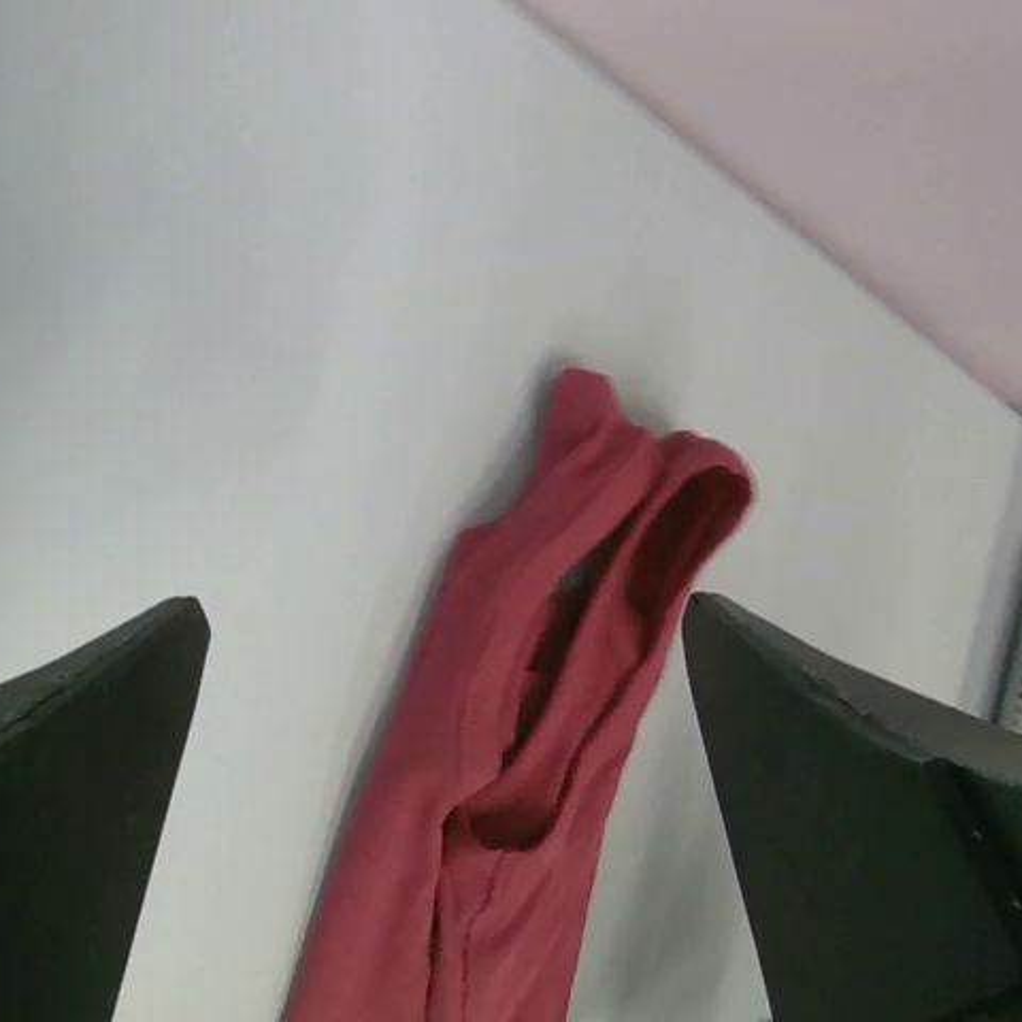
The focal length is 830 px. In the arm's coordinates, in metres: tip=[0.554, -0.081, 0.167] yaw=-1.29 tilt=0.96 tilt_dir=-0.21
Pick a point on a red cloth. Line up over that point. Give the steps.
Red cloth: at (450, 920)
Going straight down, the gripper lands at: (193, 539)
Offset right in the picture ≈ 0.096 m
Offset up in the picture ≈ -0.159 m
Picture right, in the arm's axes = (cos(yaw), sin(yaw)) = (cos(-1.29), sin(-1.29)) = (0.277, -0.961)
Picture up, in the arm's axes = (-sin(yaw), cos(yaw)) = (0.961, 0.277)
Move = offset right × picture right + offset up × picture up = 0.096 × (0.277, -0.961) + (-0.159) × (0.961, 0.277) = (-0.126, -0.136) m
New position = tip + move = (0.554, -0.081) + (-0.126, -0.136) = (0.428, -0.217) m
Distance to move = √((-0.126)² + (-0.136)²) = 0.185 m
Lined up before moving (within 0.02 m)? 0.185 ≥ 0.02, so no
